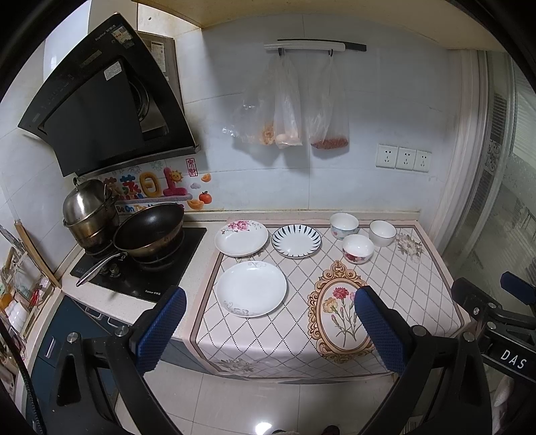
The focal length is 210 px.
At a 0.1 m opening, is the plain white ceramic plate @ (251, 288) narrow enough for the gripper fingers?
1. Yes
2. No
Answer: 2
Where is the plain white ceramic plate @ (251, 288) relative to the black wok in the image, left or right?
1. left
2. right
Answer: 2
